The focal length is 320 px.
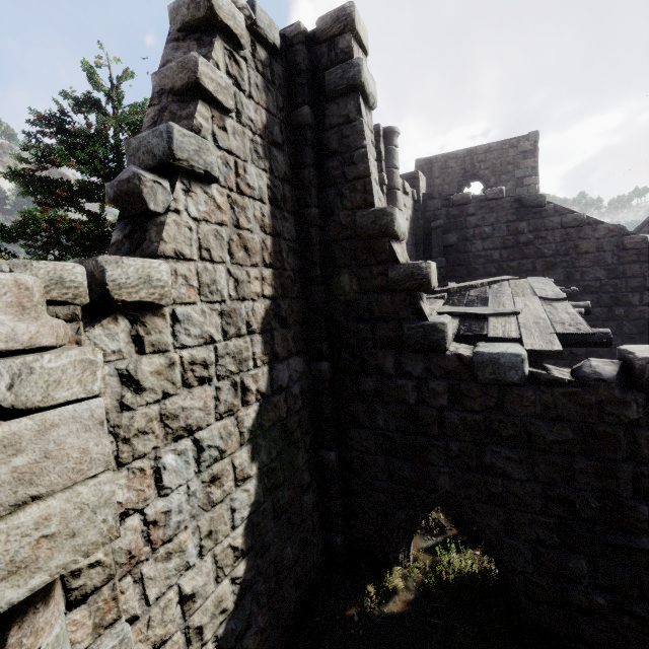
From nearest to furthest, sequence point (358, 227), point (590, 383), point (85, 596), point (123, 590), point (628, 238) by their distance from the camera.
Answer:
point (85, 596) < point (123, 590) < point (590, 383) < point (358, 227) < point (628, 238)

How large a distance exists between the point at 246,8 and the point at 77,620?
22.2 ft

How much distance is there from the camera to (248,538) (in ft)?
14.0

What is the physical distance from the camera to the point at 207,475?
3699mm

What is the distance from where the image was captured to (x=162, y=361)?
324 cm

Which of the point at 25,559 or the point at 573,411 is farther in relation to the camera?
the point at 573,411

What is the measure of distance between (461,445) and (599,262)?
10.4m

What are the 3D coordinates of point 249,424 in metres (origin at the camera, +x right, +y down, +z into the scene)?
(-1.00, 1.34, 4.36)

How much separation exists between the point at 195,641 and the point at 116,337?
11.1ft

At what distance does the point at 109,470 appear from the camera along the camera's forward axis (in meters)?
2.03

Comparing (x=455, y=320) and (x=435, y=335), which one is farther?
(x=455, y=320)

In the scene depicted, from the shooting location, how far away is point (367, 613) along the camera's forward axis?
528 cm

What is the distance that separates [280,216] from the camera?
5.14 metres

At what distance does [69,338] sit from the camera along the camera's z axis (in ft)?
7.49

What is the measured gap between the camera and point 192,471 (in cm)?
352

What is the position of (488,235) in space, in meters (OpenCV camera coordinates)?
(6.40, -3.47, 12.68)

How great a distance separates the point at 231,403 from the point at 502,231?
40.8ft

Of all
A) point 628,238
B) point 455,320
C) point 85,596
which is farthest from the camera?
point 628,238

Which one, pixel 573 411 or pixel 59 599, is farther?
pixel 573 411

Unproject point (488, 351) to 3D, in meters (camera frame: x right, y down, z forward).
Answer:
(2.38, 0.39, 4.71)

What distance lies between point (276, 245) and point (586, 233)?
467 inches

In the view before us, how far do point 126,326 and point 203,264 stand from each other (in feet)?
3.75

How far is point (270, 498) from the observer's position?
4.70m
